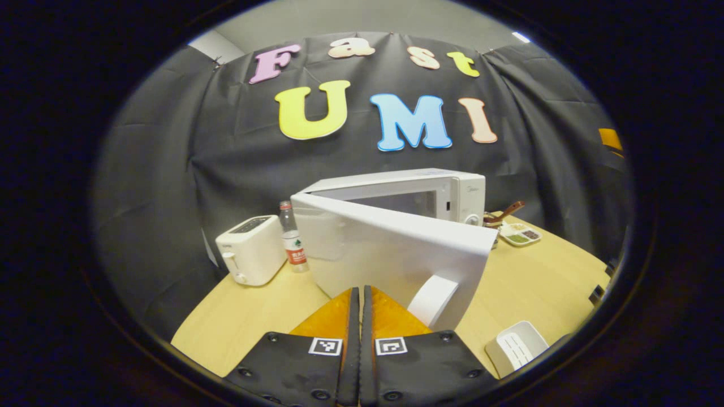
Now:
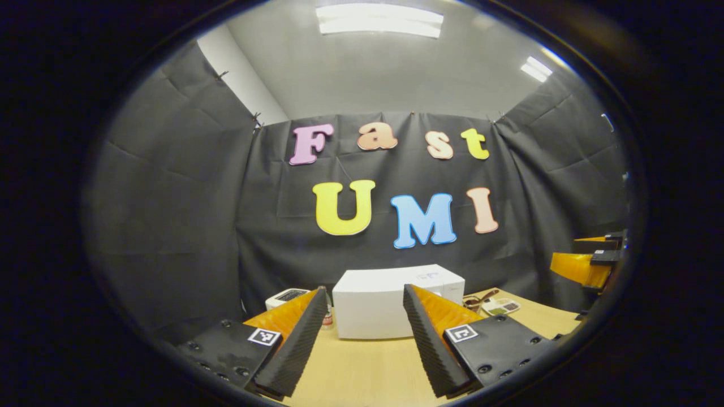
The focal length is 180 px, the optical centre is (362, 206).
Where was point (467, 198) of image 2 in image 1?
[460, 105]
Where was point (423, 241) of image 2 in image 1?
[413, 143]
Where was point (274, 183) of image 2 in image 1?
[232, 104]
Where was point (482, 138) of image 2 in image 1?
[470, 60]
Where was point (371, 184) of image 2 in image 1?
[345, 83]
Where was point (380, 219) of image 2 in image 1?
[358, 119]
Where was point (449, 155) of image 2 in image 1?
[435, 66]
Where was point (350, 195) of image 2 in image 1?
[320, 96]
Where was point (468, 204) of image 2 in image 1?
[462, 112]
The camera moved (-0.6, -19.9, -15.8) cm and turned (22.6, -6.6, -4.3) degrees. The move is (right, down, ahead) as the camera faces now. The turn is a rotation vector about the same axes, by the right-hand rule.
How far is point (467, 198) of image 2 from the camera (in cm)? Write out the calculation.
In image 1: (460, 105)
Lens distortion: too large to triangulate
Estimated depth ≈ 98.1 cm
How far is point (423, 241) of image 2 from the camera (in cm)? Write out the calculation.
In image 1: (413, 143)
Lens distortion: too large to triangulate
Estimated depth ≈ 91.7 cm
